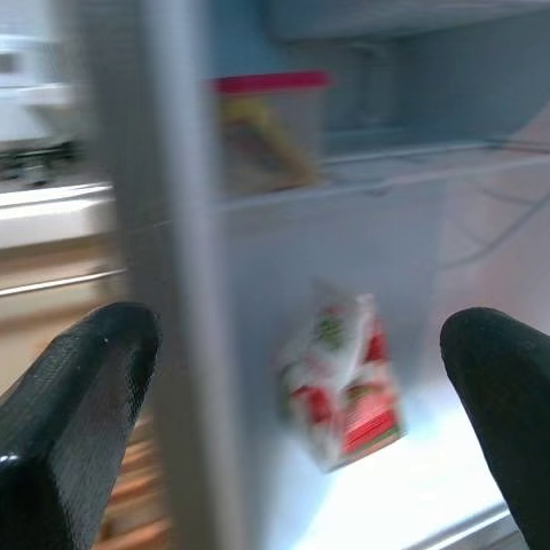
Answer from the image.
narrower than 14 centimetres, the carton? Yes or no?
Yes
